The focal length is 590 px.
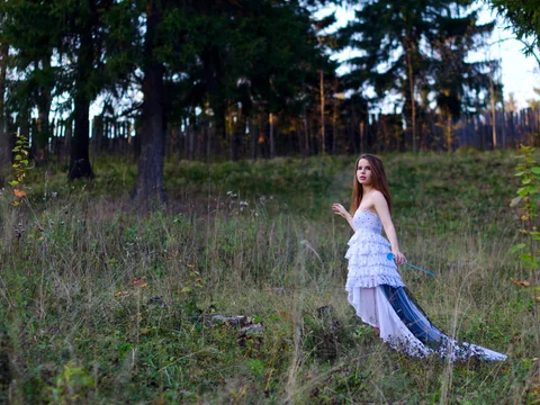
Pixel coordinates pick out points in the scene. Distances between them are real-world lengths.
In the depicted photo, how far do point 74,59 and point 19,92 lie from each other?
1.75m

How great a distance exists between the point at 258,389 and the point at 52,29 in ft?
36.1

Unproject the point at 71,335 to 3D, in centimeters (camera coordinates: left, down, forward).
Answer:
(127, 85, 386)

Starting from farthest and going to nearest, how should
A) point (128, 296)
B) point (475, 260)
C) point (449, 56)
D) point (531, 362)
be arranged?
point (449, 56) > point (475, 260) > point (128, 296) > point (531, 362)

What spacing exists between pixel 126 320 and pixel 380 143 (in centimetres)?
2038

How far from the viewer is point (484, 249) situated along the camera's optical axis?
342 inches

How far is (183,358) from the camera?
12.9 ft

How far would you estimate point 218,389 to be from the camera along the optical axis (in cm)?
343

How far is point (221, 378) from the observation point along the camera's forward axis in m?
3.77

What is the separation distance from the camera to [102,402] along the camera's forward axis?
10.0 feet

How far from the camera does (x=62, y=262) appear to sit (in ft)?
19.0

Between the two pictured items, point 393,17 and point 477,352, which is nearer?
point 477,352

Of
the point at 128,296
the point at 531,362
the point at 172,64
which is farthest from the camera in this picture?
the point at 172,64

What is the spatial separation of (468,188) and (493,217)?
8.59 ft

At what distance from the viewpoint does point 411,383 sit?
3.90 meters

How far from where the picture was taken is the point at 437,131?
2401 centimetres

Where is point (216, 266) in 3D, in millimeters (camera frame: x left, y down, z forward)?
(603, 719, 6748)

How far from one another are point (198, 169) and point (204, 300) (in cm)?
1212

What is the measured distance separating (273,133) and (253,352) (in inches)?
769

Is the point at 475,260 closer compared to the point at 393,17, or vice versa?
the point at 475,260

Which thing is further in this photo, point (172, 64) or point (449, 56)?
point (449, 56)

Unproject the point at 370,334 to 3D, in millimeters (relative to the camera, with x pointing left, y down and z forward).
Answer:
(-812, 1065, 4760)

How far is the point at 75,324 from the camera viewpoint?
412 cm
